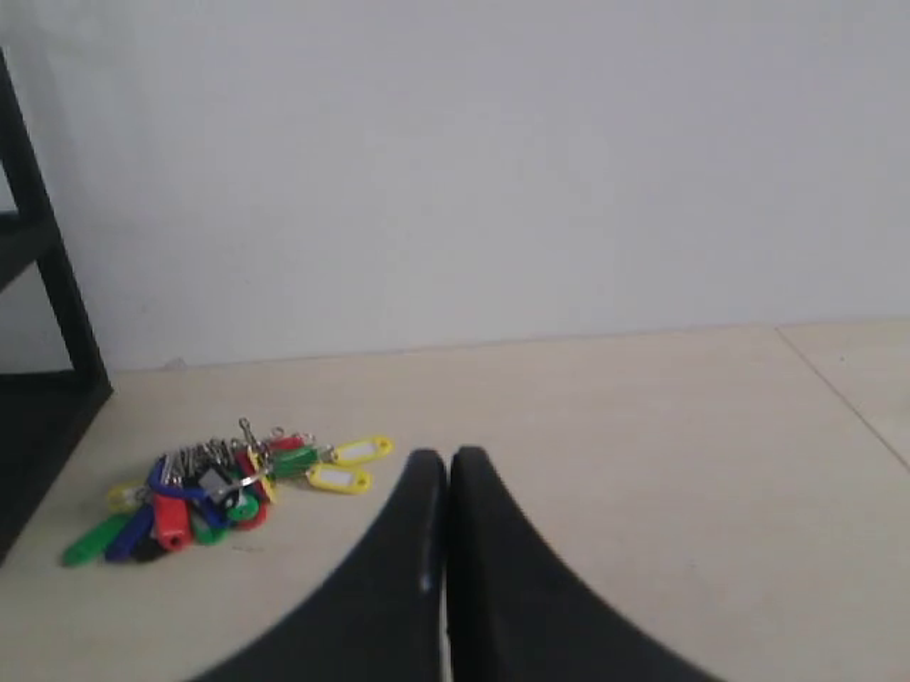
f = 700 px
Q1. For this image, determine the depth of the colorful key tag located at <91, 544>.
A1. 484 mm

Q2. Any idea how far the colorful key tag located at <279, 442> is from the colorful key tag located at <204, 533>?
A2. 93 mm

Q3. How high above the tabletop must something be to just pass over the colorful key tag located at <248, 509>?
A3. 17 mm

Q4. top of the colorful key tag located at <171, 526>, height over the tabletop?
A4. 25 mm

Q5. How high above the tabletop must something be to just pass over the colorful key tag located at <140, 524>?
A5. 16 mm

